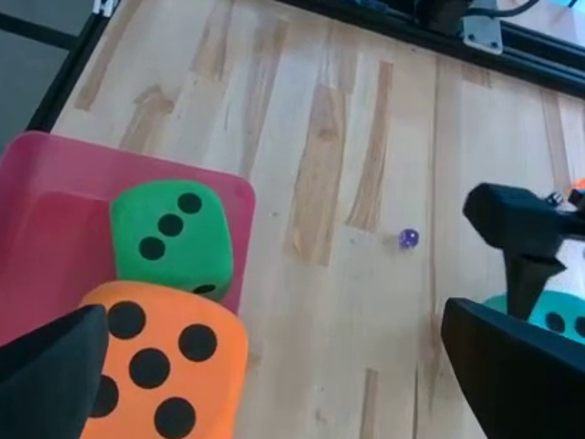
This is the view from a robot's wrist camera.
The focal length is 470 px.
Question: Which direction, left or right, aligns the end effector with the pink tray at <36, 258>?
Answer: Left.

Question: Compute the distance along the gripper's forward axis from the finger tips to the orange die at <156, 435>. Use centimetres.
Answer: 5.3 cm.

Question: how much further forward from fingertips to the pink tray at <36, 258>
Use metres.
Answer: 0.247 m.

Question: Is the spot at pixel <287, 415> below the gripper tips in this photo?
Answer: Yes.

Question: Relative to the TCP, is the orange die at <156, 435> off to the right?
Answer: No.

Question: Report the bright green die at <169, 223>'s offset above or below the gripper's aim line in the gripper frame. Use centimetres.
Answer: Down 3.8 cm.

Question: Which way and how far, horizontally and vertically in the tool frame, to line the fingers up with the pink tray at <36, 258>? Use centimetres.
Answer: Left 17.4 cm, down 8.0 cm.

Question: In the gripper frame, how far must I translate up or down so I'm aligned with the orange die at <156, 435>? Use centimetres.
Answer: Down 7.9 cm.

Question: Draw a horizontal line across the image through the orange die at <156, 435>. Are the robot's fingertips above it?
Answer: Yes.

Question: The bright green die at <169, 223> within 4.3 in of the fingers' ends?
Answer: No.

